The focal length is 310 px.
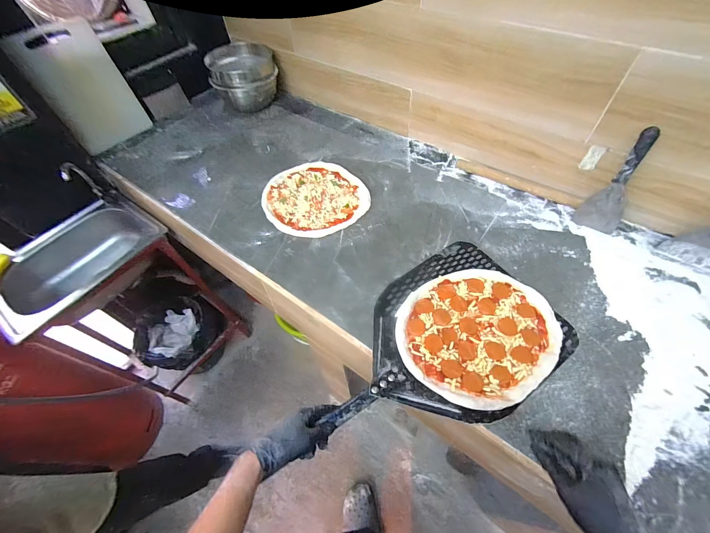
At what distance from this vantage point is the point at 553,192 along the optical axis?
0.884 meters

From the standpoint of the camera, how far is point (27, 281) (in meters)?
1.021

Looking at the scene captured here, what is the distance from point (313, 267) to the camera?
2.624ft

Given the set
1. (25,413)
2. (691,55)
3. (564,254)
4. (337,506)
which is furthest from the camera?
(337,506)

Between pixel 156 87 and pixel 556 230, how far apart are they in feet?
4.887

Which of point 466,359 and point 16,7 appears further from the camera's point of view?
point 16,7

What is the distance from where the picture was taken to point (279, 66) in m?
1.232

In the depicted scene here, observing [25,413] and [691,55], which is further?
[25,413]

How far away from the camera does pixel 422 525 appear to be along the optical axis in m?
1.211

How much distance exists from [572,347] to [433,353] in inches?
11.39

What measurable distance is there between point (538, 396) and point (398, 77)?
0.936 m

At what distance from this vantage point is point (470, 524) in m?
1.191

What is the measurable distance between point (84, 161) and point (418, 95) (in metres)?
1.151

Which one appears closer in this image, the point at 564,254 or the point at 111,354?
the point at 564,254

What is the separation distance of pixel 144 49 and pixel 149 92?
14.2 centimetres

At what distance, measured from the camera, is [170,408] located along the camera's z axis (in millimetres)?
1484

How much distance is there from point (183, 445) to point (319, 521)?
0.689 metres

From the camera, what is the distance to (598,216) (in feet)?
2.641

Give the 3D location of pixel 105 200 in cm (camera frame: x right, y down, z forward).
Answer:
(-87.7, -23.0, 110.3)

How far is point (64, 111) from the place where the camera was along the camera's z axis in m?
1.017

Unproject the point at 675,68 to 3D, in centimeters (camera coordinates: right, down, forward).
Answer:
(61.1, -37.7, 59.7)

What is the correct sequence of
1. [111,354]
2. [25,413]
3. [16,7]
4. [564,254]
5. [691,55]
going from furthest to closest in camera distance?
[111,354] → [25,413] → [16,7] → [564,254] → [691,55]

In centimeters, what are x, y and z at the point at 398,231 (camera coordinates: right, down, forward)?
(11.9, -9.4, 85.3)
